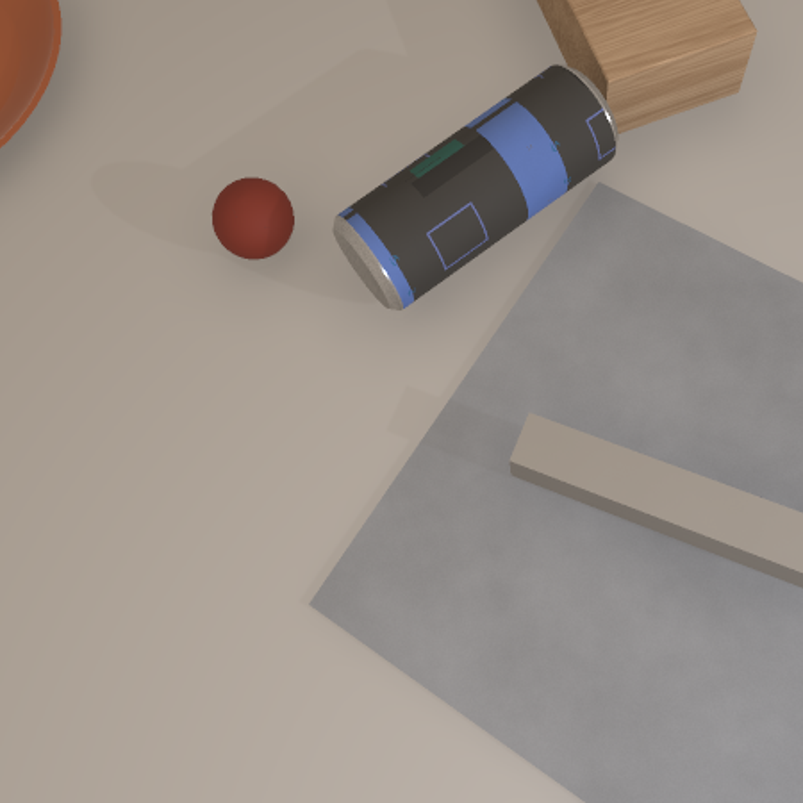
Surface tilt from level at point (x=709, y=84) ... 90°
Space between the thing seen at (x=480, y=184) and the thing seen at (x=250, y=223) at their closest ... 25mm
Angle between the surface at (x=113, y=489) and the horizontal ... 0°
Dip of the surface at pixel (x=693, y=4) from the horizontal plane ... 0°
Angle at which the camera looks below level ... 70°
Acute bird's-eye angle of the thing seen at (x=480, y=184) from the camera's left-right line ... 36°
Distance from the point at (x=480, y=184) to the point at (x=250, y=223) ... 110mm
